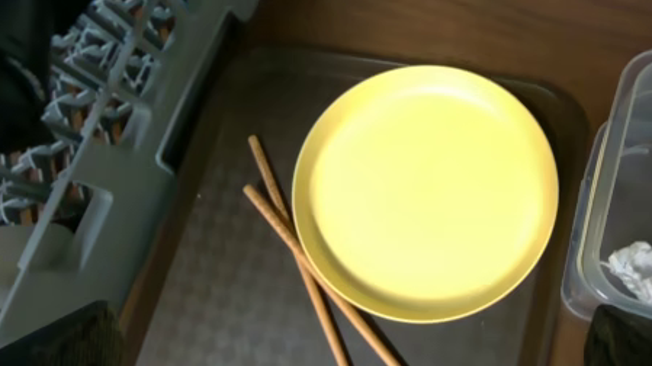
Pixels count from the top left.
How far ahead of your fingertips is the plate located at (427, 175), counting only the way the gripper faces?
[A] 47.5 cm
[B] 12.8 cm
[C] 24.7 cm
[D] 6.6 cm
C
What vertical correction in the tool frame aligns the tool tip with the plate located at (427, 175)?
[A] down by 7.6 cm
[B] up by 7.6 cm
A
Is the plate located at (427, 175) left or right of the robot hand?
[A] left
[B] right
B
